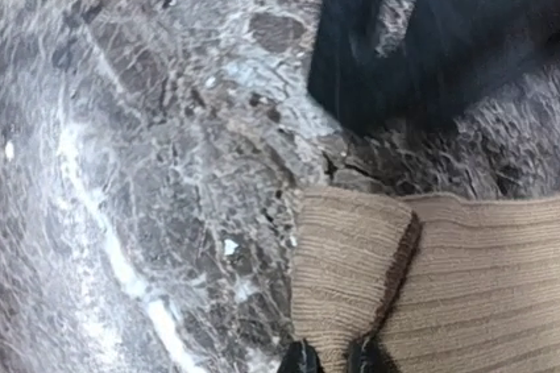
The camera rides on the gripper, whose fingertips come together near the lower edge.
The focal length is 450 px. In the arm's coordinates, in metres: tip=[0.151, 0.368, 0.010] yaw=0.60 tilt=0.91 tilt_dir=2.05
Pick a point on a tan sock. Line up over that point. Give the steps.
Tan sock: pixel (546, 318)
Where the gripper would land: (331, 363)
Gap right in the picture: about 0.058 m
Gap up in the picture: about 0.007 m
Picture right, in the arm's axes = (cos(yaw), sin(yaw)) = (cos(0.60), sin(0.60)) = (0.825, 0.565)
Picture up, in the arm's axes = (-sin(yaw), cos(yaw)) = (-0.565, 0.825)
Move = gap right * picture right + gap up * picture up = 0.058 * (0.825, 0.565) + 0.007 * (-0.565, 0.825) = (0.044, 0.039) m
Target = tip + move = (0.151, 0.368) + (0.044, 0.039) = (0.195, 0.407) m
Length of the move = sqrt(0.044^2 + 0.039^2) = 0.059 m
Lined up already (within 0.02 m)? 0.059 >= 0.02, so no
